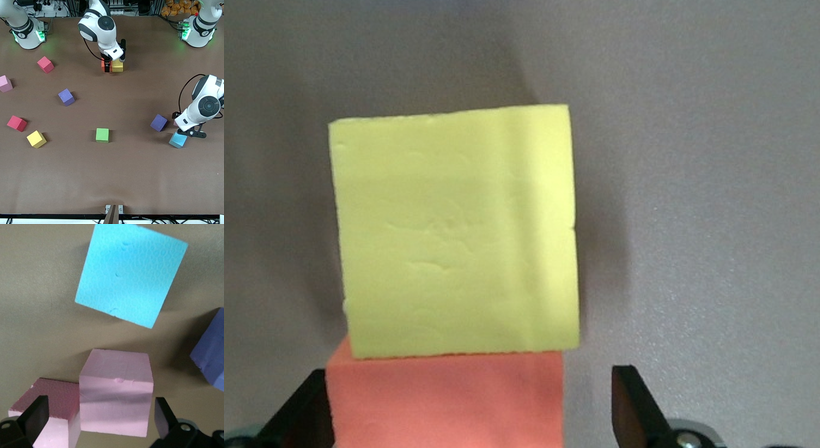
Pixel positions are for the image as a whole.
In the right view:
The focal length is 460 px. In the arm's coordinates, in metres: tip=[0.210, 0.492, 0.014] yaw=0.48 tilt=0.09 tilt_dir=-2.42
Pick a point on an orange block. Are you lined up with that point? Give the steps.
Orange block: pixel (447, 420)
Where the gripper would land: (476, 372)
Error right in the image ≈ -0.003 m
Error up in the image ≈ 0.007 m, ignoring height (the point only appears below the landing spot because of the viewpoint)
Image right, in the arm's axes = (cos(yaw), sin(yaw)) = (cos(0.48), sin(0.48)) = (0.887, 0.462)
Image up, in the arm's axes = (-sin(yaw), cos(yaw)) = (-0.462, 0.887)
Move = error right × image right + error up × image up = -0.003 × (0.887, 0.462) + 0.007 × (-0.462, 0.887) = (-0.006, 0.005) m
Target = tip + move = (0.210, 0.492) + (-0.006, 0.005) = (0.204, 0.497) m
Distance to move = √((-0.006)² + 0.005²) = 0.008 m
Lined up (within 0.02 m)? 0.008 < 0.02, so yes
